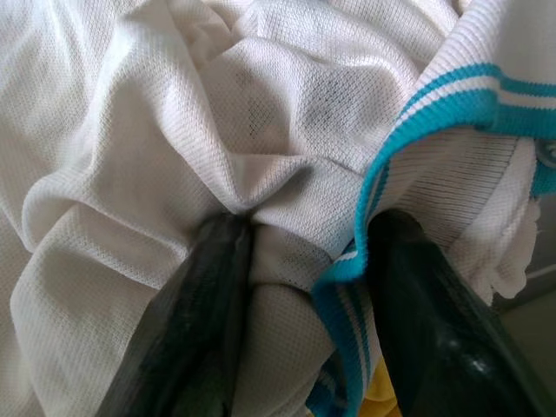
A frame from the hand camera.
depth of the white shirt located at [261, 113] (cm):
8.5
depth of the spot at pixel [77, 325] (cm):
7.5
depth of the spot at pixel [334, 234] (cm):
8.0
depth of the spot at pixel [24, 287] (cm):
7.5
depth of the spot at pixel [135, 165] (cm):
8.0
